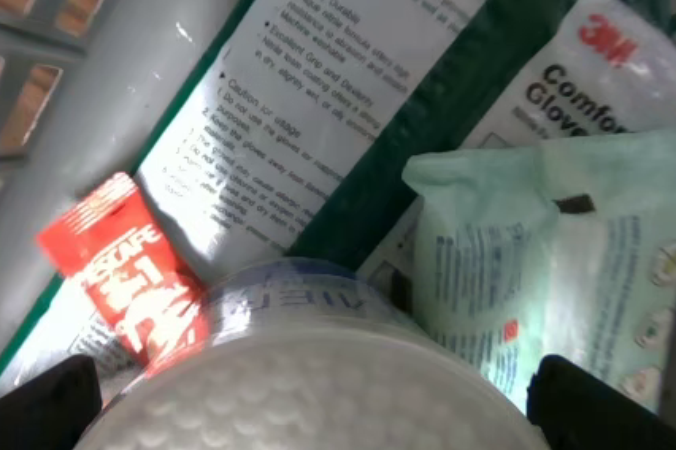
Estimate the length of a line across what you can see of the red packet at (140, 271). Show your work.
Physical span ≈ 2.9 cm
Edge pixels: (93, 307), (172, 248)
Span in the image = √((172 - 93)² + (307 - 248)²) = 99 px
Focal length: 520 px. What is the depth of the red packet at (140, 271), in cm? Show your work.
Distance from the camera = focal length · physical span / span in the image = 520 · 2.9 / 99 = 15.2 cm
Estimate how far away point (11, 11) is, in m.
0.108
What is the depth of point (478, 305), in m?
0.130
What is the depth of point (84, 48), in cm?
13.9
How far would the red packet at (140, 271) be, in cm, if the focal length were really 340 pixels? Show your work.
Distance from the camera = focal length · physical span / span in the image = 340 · 2.9 / 99 = 10.0 cm
